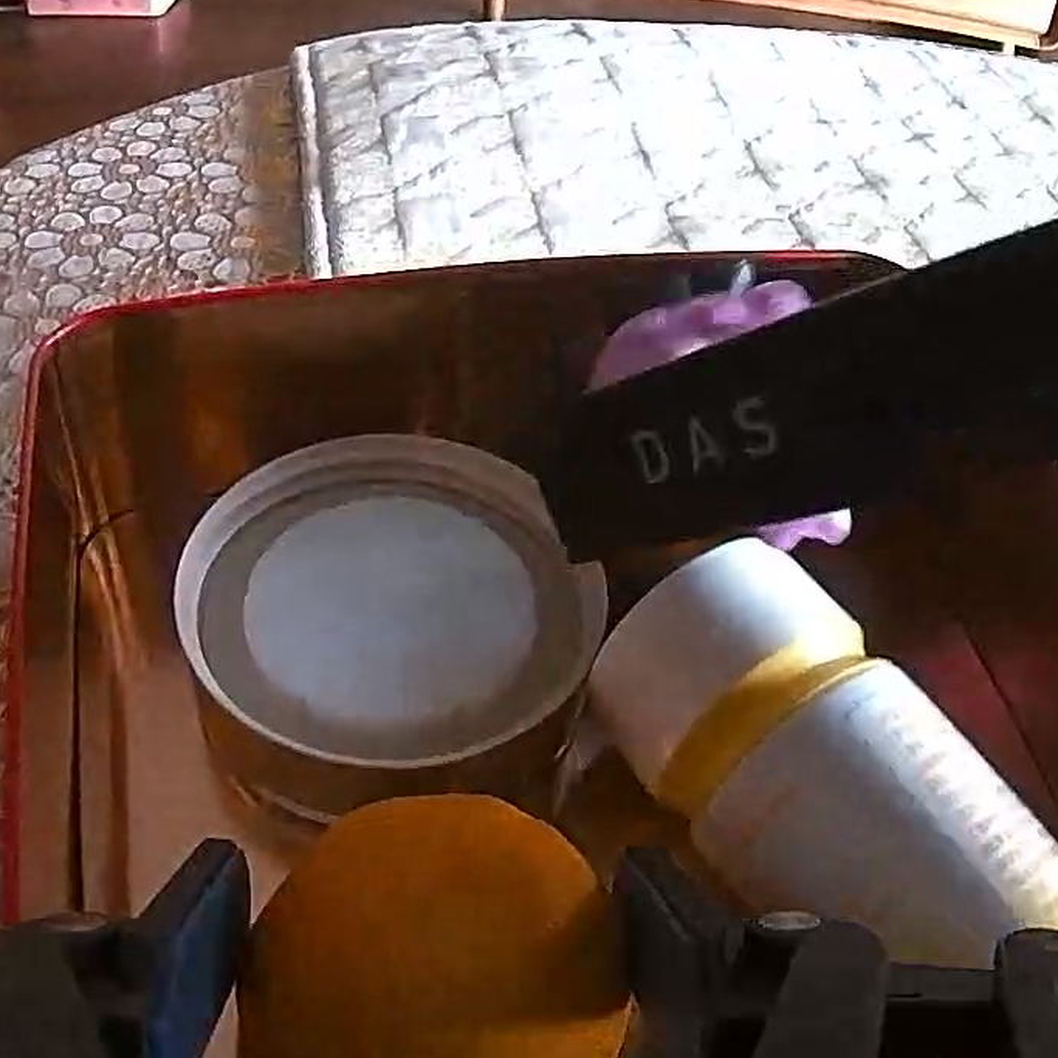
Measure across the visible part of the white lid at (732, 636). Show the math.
Physical size ≈ 4.3 cm
Edge pixels: (599, 724), (816, 581)
Apparent size = √((816 − 599)² + (724 − 581)²) = 260 px
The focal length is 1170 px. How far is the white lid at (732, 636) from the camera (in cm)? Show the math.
Distance = focal length × physical size / apparent size = 1170 × 4.3 / 260 = 19.4 cm
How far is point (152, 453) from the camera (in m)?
0.23
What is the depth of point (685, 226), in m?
0.35
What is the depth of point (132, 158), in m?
0.38
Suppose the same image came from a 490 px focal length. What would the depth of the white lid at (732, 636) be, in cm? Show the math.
Distance = focal length × physical size / apparent size = 490 × 4.3 / 260 = 8.1 cm
